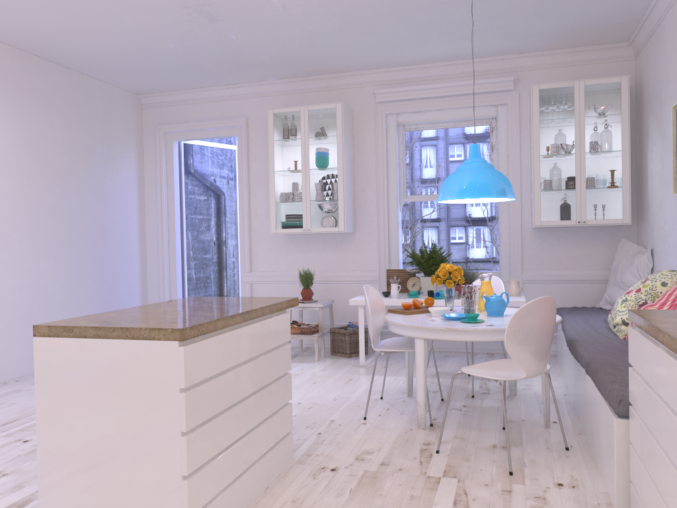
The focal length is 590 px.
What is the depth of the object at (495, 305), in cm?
387.1
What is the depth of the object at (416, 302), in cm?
419.9
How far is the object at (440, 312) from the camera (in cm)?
392.6
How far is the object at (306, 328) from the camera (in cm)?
575.3
